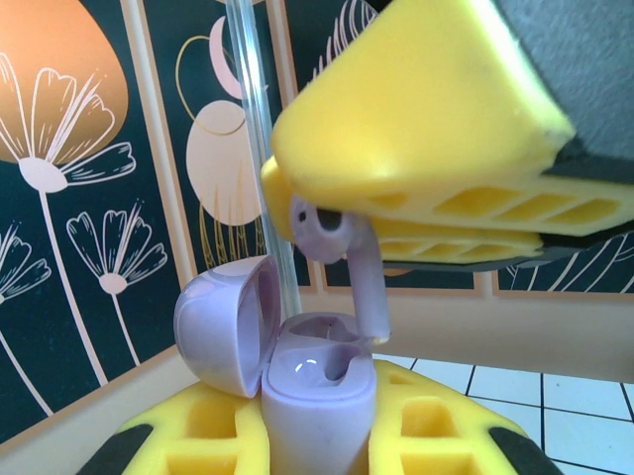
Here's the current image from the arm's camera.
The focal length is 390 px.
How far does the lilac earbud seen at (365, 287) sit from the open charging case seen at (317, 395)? about 2.1 cm
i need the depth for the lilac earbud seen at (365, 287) about 7.2 cm
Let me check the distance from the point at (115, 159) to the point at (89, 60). about 14.0 cm
